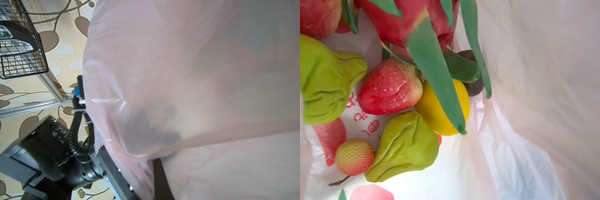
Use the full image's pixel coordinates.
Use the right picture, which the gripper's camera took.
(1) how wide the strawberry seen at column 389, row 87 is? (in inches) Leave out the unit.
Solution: 2.7
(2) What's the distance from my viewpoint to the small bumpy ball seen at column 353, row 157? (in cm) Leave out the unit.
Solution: 18.1
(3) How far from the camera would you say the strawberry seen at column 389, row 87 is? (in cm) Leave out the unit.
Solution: 19.2
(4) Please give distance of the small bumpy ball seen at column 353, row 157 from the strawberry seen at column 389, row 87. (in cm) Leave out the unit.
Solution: 7.6
